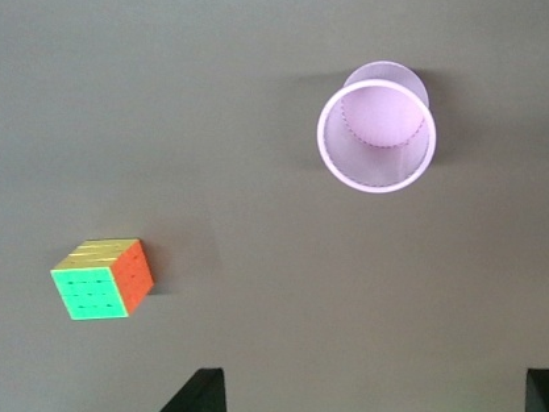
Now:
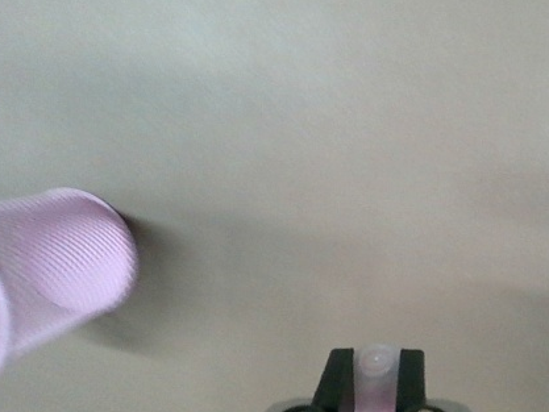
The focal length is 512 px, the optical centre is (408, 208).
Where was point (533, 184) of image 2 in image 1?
out of view
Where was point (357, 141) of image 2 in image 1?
out of view
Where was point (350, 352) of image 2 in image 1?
on the gripper
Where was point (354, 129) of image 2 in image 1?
out of view
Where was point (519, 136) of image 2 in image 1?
out of view
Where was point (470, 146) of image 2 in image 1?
out of view
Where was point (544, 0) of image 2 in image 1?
out of view
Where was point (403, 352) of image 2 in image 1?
on the gripper
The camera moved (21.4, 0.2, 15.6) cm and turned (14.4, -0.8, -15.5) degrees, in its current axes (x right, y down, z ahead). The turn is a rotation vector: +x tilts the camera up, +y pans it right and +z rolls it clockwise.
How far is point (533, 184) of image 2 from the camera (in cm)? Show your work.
Match in image 1: out of view, so can't triangulate
Depth by eye ≈ 29.2 cm
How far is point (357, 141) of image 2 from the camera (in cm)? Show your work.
Match in image 1: out of view, so can't triangulate
Depth by eye ≈ 29.9 cm
